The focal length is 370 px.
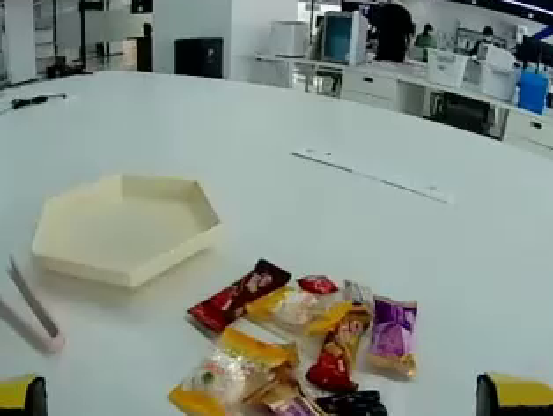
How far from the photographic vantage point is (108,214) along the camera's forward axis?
0.43 metres

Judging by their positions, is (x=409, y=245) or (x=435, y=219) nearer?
(x=409, y=245)

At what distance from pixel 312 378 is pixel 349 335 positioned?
0.05 m

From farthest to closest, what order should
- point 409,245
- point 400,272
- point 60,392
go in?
point 409,245 > point 400,272 > point 60,392

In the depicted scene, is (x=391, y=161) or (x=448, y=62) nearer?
(x=391, y=161)

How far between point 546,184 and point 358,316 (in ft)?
2.20

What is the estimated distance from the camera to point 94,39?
5357mm

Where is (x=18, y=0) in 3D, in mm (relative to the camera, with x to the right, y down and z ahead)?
(-4283, -3550, 4408)

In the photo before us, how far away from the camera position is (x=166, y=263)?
1.082 ft

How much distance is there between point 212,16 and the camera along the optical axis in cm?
284.2

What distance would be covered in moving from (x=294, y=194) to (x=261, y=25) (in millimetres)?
3036

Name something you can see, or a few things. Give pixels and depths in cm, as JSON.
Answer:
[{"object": "tray", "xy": [129, 228], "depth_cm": 40.2}, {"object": "worktop", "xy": [515, 267], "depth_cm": 38.8}]

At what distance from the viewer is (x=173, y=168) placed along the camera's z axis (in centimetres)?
58.0

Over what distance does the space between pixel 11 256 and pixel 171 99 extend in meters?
0.83

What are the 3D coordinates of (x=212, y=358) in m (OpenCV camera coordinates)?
(-0.043, 0.102, 0.236)

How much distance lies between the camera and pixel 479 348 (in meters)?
0.27

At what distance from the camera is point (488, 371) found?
0.25m

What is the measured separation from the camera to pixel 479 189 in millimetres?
602
